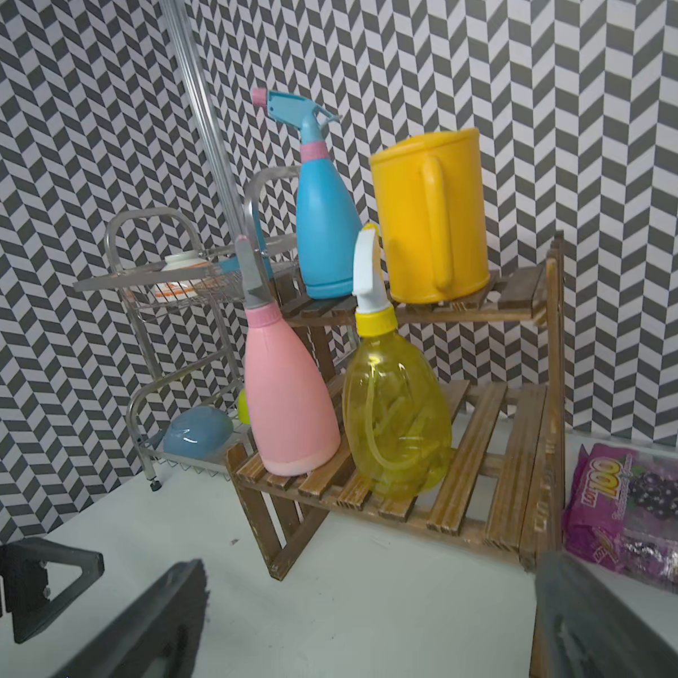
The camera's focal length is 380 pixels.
the translucent yellow bottle at pixel x=396, y=422 forward distance from tips along the gripper's pointing direction ... 179 mm
the translucent yellow bottle at pixel x=396, y=422 L-R distance from jaws ... 35 mm right
